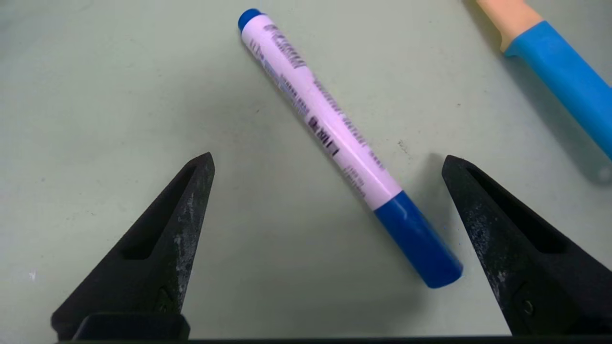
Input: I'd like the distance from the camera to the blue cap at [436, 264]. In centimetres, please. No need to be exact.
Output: 12 centimeters
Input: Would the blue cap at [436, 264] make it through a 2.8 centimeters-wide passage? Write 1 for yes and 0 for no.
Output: 1
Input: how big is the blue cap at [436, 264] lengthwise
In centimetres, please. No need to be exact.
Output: 4 centimeters
